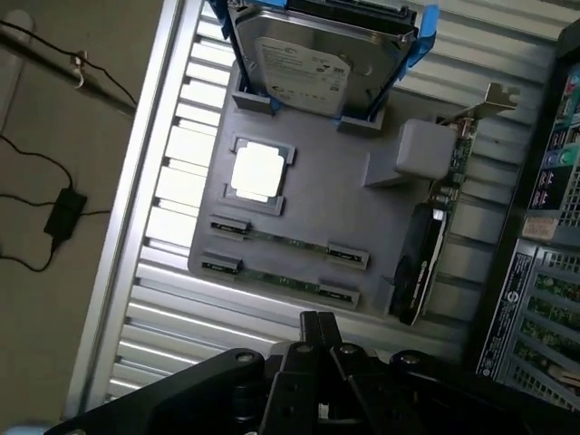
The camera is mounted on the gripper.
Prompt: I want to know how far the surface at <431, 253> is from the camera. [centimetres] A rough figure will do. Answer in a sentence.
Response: Seen from the camera, the surface at <431, 253> lies at a depth of 26 cm.

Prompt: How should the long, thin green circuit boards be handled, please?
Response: Please hold them gently by their edges and avoid touching the metal contacts.

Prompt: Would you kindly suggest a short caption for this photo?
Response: Computer parts awaiting a robot gripper

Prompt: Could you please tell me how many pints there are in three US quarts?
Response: There are six US pints in three US quarts.

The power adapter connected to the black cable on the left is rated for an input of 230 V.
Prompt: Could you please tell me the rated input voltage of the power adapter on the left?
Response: The power adapter is rated for an input of 230 V.

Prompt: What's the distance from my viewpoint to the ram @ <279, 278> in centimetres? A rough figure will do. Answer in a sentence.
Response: The ram @ <279, 278> is at a depth of 33 cm.

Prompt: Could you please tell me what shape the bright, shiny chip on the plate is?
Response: Roughly square

